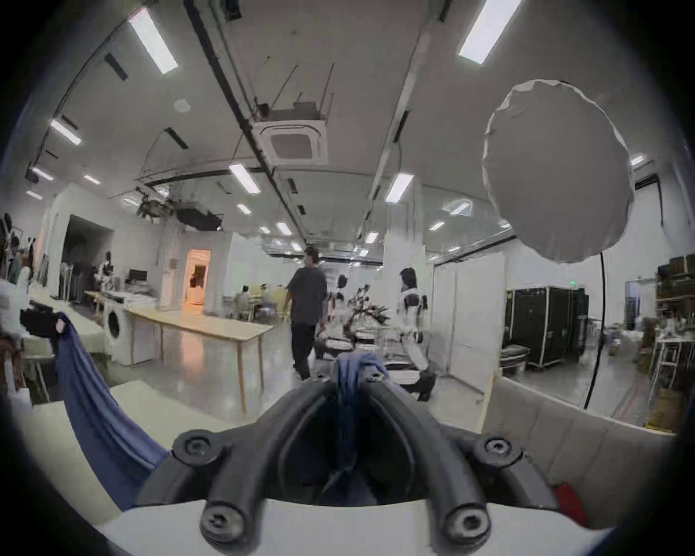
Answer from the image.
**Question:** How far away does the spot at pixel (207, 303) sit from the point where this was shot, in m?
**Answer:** 6.03 m

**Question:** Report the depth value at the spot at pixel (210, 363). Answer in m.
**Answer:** 2.48 m

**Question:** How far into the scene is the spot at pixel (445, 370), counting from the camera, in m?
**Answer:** 2.87 m

